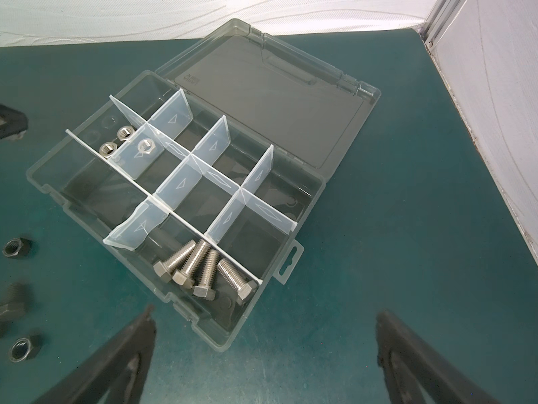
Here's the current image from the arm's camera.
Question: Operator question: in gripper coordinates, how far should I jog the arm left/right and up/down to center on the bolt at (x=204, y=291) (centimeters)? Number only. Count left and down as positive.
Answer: 6.2, 11.0

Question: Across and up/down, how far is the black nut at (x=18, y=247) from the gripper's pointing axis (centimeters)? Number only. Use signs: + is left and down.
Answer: 30.2, 9.2

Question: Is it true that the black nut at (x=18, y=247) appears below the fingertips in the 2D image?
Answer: no

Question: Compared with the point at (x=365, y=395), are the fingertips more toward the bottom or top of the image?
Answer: top

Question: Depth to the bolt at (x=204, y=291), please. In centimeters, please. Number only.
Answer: 24.6

